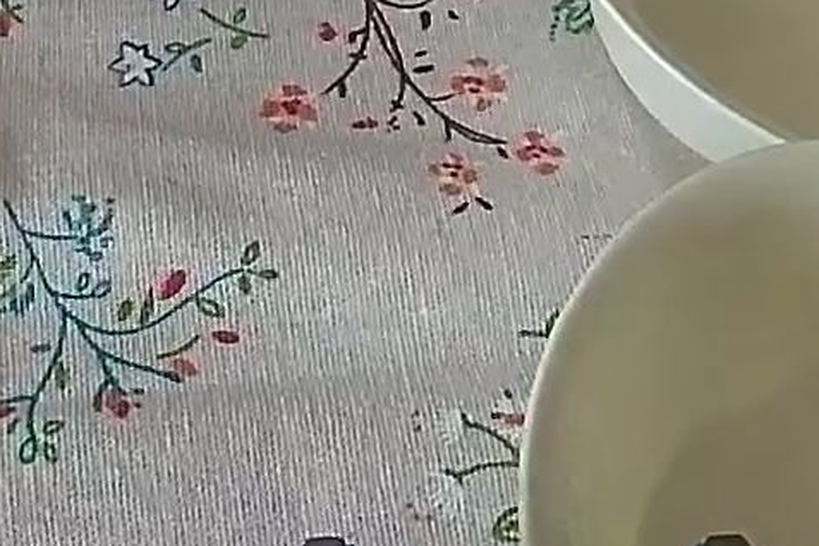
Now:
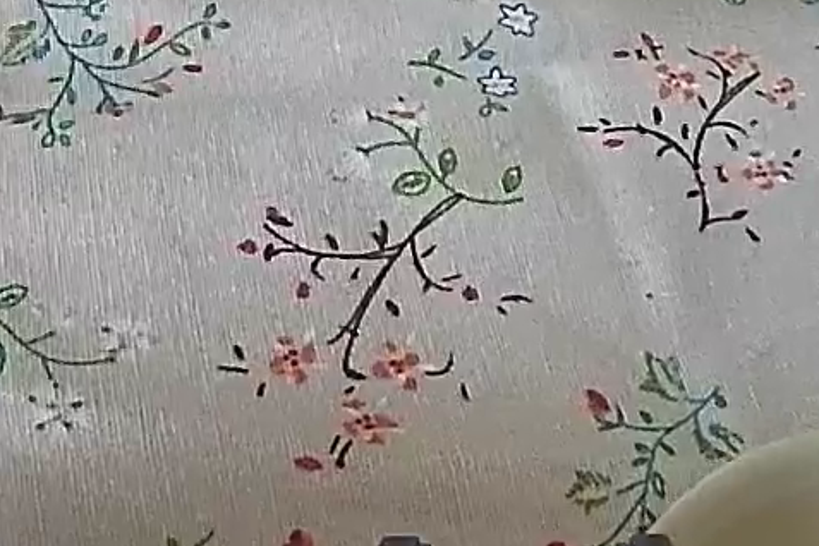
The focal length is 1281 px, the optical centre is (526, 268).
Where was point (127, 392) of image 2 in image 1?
out of view
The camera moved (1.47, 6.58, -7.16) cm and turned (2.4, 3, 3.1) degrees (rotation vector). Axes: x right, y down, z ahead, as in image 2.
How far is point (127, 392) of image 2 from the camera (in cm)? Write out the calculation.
In image 1: out of view, so can't triangulate
Depth by eye: about 22.5 cm
